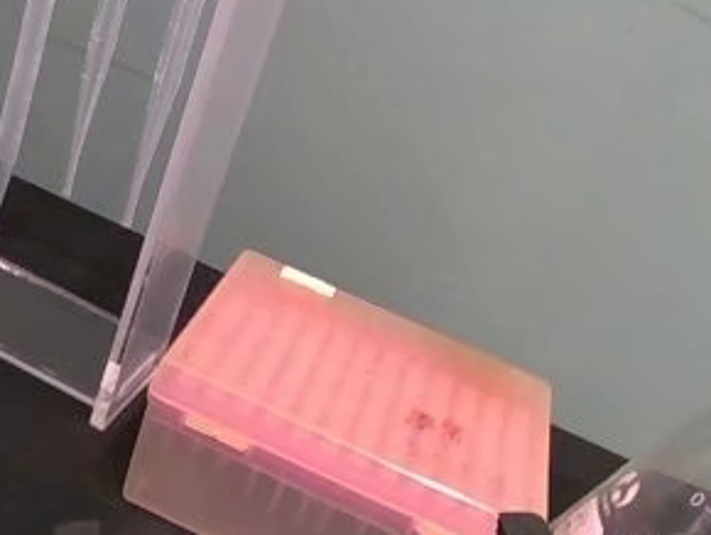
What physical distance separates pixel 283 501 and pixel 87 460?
67 millimetres

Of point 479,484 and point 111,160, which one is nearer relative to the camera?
point 479,484

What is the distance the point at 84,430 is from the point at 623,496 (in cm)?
16.5

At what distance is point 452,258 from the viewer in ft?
2.35

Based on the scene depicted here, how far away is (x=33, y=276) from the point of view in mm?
359

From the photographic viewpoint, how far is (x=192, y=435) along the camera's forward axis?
0.27 m

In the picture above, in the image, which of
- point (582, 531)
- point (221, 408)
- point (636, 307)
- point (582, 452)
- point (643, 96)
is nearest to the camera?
point (221, 408)

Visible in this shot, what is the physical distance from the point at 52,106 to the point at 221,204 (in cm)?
15.8

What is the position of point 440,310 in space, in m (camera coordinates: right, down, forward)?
(0.061, 0.032, 0.736)

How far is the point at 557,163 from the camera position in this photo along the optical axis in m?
0.67

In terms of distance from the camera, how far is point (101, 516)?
0.28 m

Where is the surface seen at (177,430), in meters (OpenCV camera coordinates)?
(-0.051, 0.046, 0.272)

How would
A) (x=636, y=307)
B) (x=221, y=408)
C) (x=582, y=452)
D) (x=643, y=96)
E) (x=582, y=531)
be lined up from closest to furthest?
(x=221, y=408) < (x=582, y=531) < (x=582, y=452) < (x=643, y=96) < (x=636, y=307)

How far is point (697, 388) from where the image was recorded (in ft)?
2.35

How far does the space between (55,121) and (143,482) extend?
0.53 meters

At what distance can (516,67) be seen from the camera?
2.123 ft

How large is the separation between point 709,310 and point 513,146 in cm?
17.4

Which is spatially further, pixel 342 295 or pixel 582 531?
pixel 342 295

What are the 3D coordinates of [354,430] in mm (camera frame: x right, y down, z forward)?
(-1, 45, 273)

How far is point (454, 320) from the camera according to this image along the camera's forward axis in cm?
73.7

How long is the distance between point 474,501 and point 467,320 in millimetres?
473

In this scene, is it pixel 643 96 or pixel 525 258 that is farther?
pixel 525 258

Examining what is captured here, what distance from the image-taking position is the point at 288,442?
267mm
